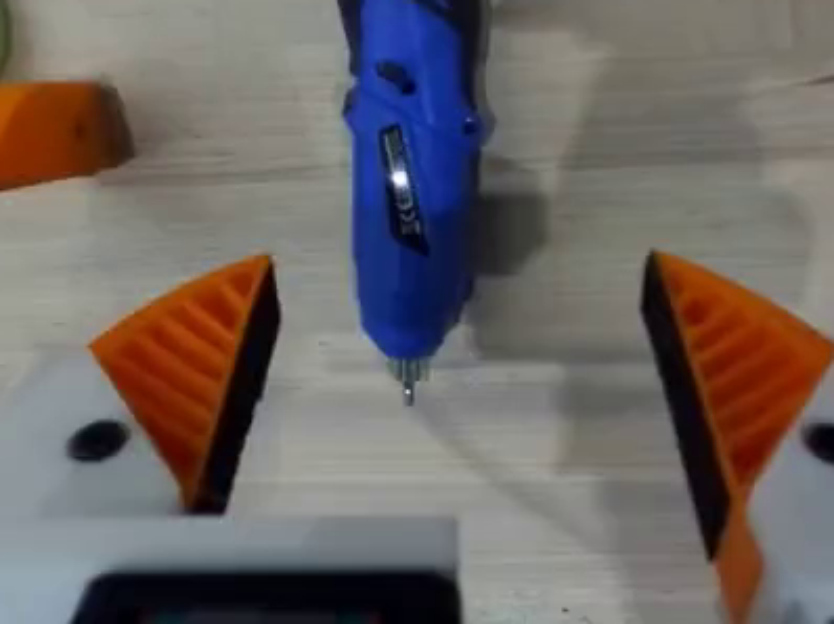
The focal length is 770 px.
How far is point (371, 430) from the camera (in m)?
0.36
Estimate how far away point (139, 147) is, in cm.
34.4
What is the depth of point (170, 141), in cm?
34.3
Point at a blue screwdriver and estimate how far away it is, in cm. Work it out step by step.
Pixel: (409, 7)
Edges: (352, 139), (484, 133)
Size in pixels = sqrt((484 - 352)^2 + (139 - 133)^2) = 132 px
Real size: about 5.2 cm
Distance from the camera = focal length * real size / size in pixels = 770 * 5.2 / 132 = 30.3 cm
